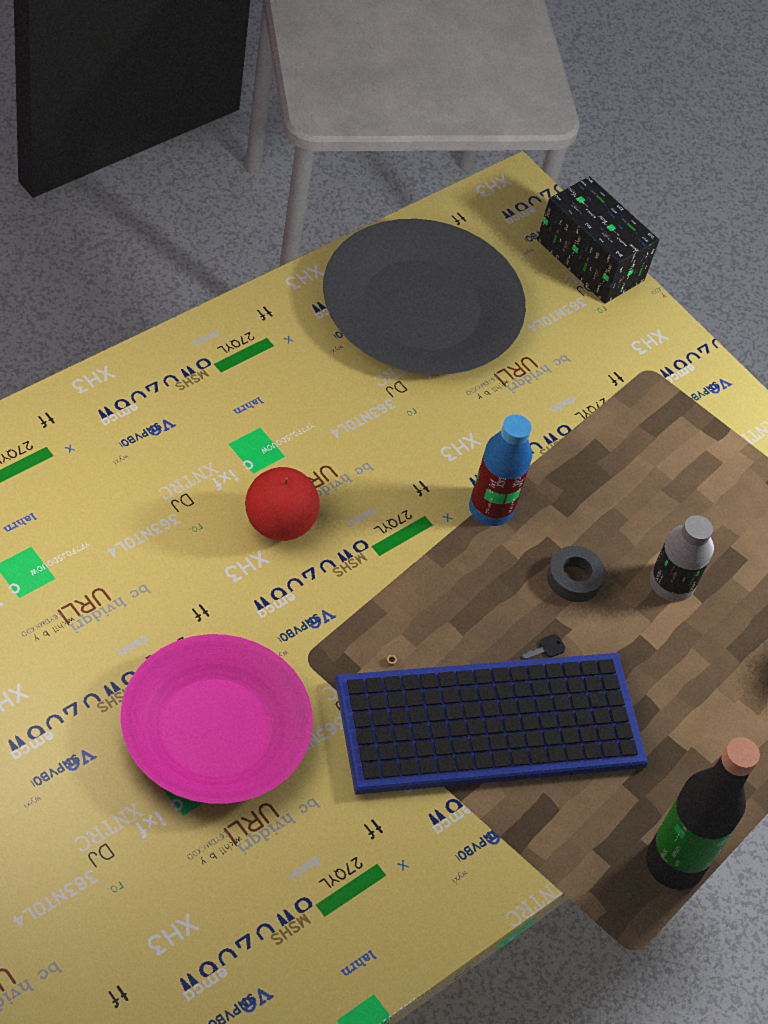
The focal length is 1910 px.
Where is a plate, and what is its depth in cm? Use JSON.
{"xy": [424, 296], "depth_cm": 225.7}
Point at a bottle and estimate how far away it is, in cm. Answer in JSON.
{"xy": [502, 472], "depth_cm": 200.5}
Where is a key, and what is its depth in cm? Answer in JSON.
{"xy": [547, 647], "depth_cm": 200.0}
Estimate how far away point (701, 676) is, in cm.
200.9
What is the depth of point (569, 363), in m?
2.233
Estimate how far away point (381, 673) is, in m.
1.942
